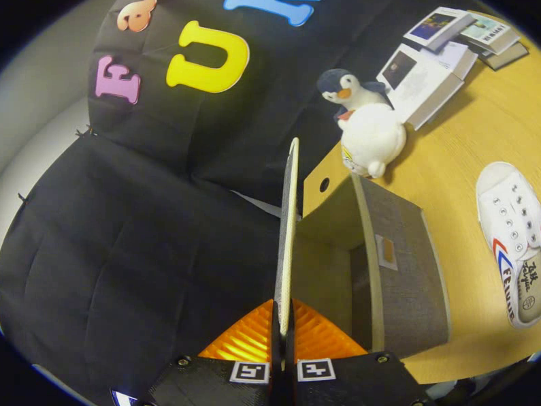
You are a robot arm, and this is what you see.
camera to the point at (420, 113) distance pls
[centimetres] A rough figure will do. Say it as you would aloud.
Thirty-one centimetres.

how far is it the point at (231, 226) to the plush penguin seen at (367, 127)
[centimetres] A rough figure will do. Say it as you would aloud.
Seventy-nine centimetres.

depth from camera for the point at (290, 102)
[centimetres] A rough figure will do. Say it as you would aloud.
Seventy-five centimetres.

Is the distance from the camera to the point at (299, 129) greater than the distance to the plush penguin seen at (367, 127)?
Yes.

How far does the point at (125, 75) lie from the point of view of this shot? [centimetres] A rough figure will do. Say it as you would aloud.
Sixty-nine centimetres.

What is the Euclidean distance between the point at (246, 154) and the point at (420, 113)? [centimetres] A rough figure will do. Say it as you would aloud.
Seventy-eight centimetres.

How far does the camera sit from the point at (132, 287)? [centimetres] A rough figure will do. Say it as you would aloud.
Sixty-nine centimetres.

